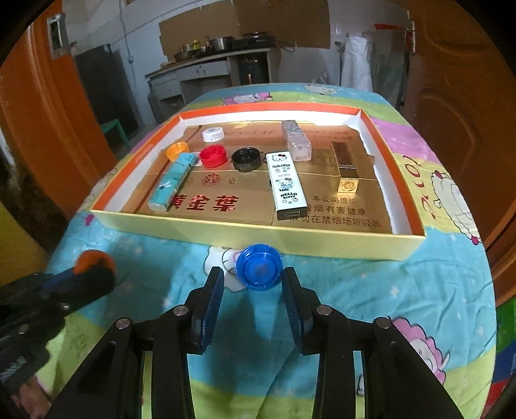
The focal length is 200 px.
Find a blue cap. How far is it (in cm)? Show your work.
Location: (258, 264)
Edge pixels: (259, 244), (259, 290)
Apparent size = 290 − 244 = 46 px
True size ≈ 3.0 cm
Depth = focal length × true size / apparent size = 200 × 3.0 / 46 = 13.0 cm
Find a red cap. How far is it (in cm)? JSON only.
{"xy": [212, 156], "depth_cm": 21.5}
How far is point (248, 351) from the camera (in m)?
0.101
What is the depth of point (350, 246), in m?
0.116
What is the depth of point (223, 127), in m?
0.287
